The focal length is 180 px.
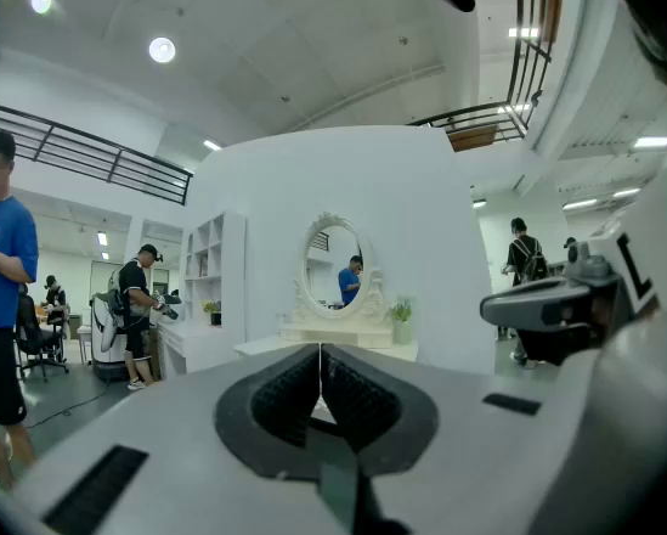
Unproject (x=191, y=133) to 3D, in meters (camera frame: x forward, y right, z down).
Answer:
(3.059, -3.541, -3.345)

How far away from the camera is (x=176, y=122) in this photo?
2.525m

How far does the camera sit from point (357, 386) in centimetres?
7.9

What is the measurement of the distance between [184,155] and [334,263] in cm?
521.5

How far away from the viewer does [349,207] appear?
1.215 meters

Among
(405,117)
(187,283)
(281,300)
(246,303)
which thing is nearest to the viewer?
(281,300)

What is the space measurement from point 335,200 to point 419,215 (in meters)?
0.591

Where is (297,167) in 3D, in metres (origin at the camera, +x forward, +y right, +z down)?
(1.498, -0.325, -0.920)

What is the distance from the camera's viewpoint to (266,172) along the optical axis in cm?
170.6

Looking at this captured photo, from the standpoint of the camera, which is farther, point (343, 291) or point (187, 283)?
point (187, 283)

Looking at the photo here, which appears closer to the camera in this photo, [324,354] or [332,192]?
[324,354]

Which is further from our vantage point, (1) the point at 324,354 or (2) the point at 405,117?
(2) the point at 405,117

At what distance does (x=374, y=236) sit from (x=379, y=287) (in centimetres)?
31.6

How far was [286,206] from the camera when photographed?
1504mm

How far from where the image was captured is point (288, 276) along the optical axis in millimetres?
1411

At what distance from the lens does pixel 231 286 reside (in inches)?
60.64

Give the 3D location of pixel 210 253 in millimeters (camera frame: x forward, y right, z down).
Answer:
(1651, -1274, -127)

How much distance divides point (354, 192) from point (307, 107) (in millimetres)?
5008

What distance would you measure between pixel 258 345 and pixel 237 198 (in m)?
1.744

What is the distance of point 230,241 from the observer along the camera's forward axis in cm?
156.8

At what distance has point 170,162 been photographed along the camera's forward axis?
3.021 meters

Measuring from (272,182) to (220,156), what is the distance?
1.887 meters

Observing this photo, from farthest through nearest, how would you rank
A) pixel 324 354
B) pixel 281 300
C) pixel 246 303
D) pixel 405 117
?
pixel 405 117
pixel 246 303
pixel 281 300
pixel 324 354
